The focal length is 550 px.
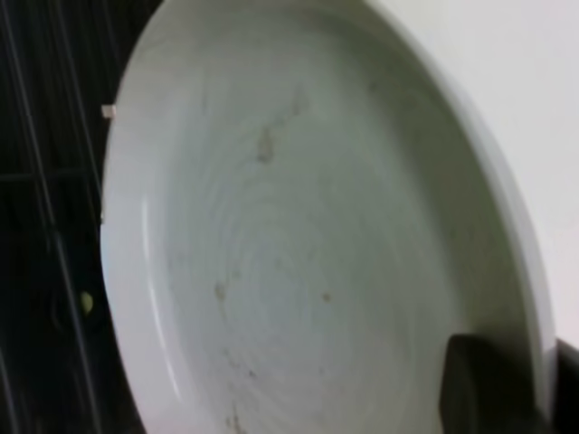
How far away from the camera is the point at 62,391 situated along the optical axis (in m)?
0.313

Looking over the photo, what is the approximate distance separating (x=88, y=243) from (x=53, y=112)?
0.259ft

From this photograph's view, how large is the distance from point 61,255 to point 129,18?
0.161m

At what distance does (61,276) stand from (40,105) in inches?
3.91

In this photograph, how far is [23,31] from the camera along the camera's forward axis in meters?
0.319

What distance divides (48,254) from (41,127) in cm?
7.3

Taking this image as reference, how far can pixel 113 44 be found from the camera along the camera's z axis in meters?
0.354

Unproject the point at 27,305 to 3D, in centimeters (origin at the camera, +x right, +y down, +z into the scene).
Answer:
(-13.8, 4.0, 30.4)

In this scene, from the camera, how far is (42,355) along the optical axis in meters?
0.307

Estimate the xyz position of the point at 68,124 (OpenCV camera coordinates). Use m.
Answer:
(-0.125, -0.064, 0.328)

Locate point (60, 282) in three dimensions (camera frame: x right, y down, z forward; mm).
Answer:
(-125, 28, 316)

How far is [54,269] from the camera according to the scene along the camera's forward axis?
31.5 centimetres

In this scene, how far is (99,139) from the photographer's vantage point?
339mm

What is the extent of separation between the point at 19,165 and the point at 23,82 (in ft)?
0.159

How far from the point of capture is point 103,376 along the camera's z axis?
12.96 inches

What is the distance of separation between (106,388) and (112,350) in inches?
0.87

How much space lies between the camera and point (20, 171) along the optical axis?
307mm

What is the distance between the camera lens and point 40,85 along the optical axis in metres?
0.321
